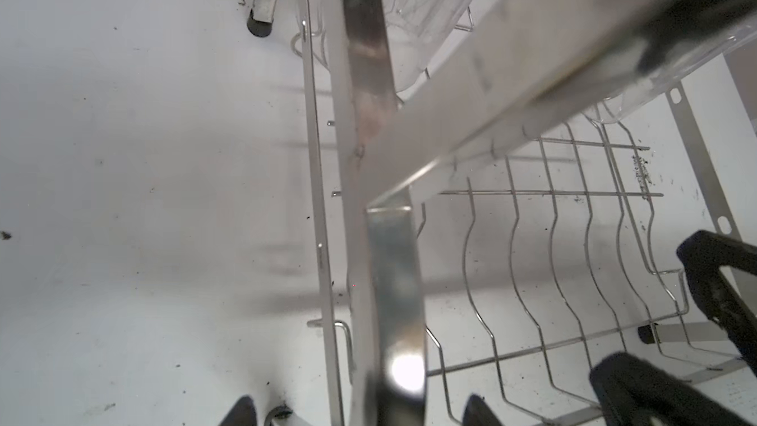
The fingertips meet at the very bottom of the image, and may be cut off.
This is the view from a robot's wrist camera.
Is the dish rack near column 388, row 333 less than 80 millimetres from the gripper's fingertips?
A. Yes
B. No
A. Yes

